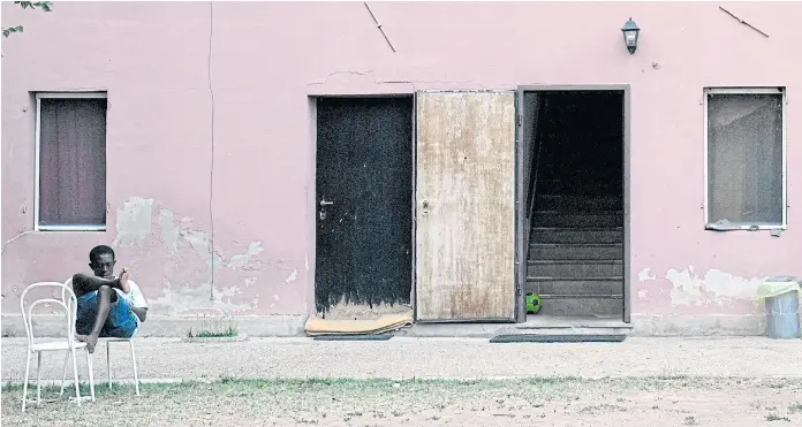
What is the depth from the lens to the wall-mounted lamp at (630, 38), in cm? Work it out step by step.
Edge pixels: (626, 21), (635, 52)
Real size parallel to the image plane ≈ 30.2 cm
Size in the image = √((635 − 626)² + (52 − 21)²) = 32 px
Focal length ≈ 1260 px
Depth = focal length × real size ÷ size in the image = 1260 × 30.2 ÷ 32 = 1189.1 cm
